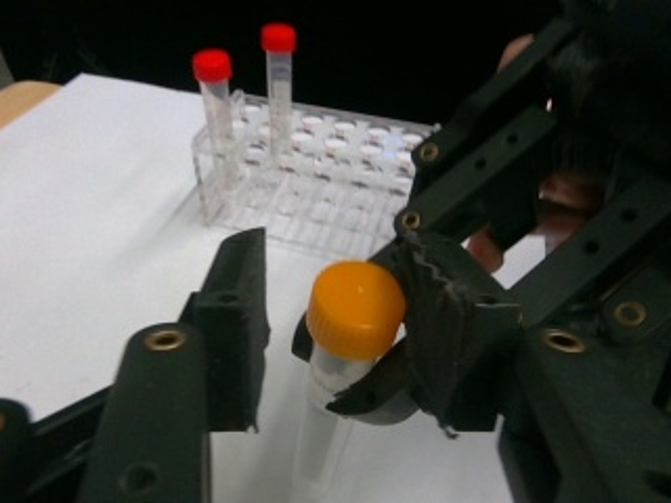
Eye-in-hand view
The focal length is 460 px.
- viewer distance to the point at 275,378 (inches): 10.2
- orange cap position in the image: 355,307
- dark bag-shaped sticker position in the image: Can't see any dark bag-shaped sticker.
